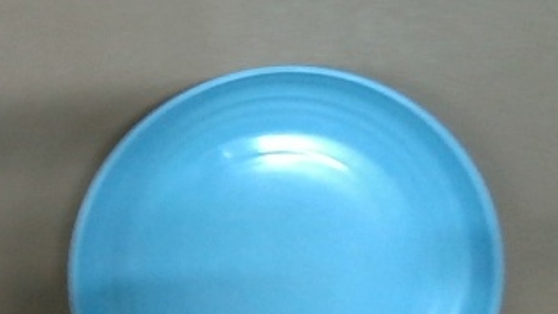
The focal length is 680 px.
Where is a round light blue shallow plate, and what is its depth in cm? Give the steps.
Pixel: (285, 256)
Edges: (69, 273), (500, 273)
Size in pixels = 500 − 69 = 431 px
Physical size ≈ 19.6 cm
Distance = focal length × physical size ÷ size in pixels = 680 × 19.6 ÷ 431 = 30.9 cm
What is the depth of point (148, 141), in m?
0.305
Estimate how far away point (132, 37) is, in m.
0.316
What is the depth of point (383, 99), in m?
0.299
